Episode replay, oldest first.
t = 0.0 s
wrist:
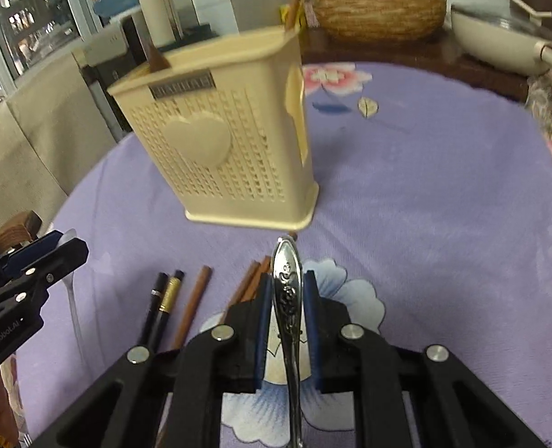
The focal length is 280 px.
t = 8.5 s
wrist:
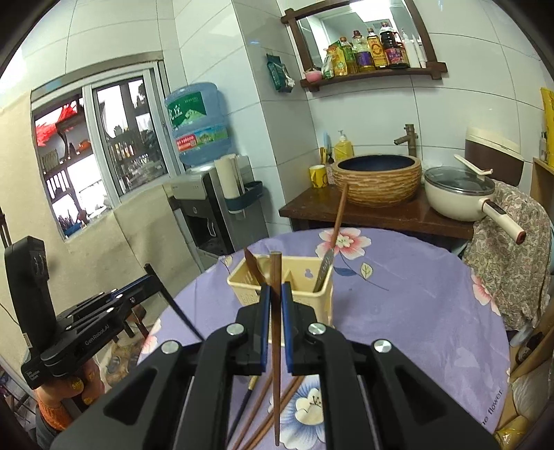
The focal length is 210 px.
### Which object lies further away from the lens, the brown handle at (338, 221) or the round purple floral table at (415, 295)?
The round purple floral table

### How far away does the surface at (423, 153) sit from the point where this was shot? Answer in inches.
31.1 in

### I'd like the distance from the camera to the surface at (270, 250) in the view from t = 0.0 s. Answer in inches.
9.2 in

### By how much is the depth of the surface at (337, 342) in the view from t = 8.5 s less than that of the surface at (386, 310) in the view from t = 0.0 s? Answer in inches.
4.0 in

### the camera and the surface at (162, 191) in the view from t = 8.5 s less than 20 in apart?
No

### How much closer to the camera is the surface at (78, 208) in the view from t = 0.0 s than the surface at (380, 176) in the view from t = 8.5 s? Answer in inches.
10.5 in

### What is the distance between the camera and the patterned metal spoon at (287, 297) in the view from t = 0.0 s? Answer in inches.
4.7 in

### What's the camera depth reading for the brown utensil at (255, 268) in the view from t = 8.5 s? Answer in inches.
13.4 in

